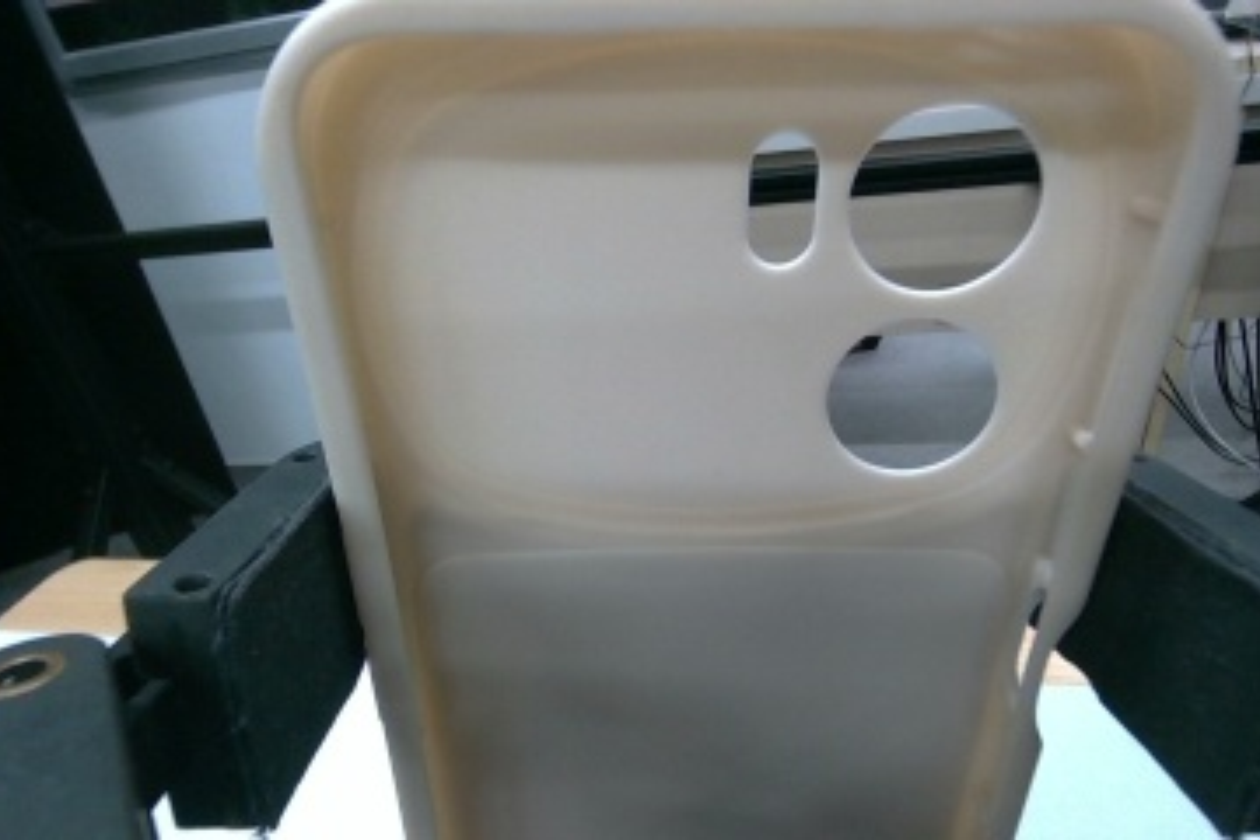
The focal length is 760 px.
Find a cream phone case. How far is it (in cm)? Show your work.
Position in the image: (736, 456)
Edges: (320, 420), (1142, 420)
Size in the image = 1142 - 320 = 822 px
Physical size ≈ 7.7 cm
Depth = focal length * physical size / size in the image = 760 * 7.7 / 822 = 7.1 cm
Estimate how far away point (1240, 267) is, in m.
1.190
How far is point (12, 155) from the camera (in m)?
1.216
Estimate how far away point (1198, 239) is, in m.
0.062
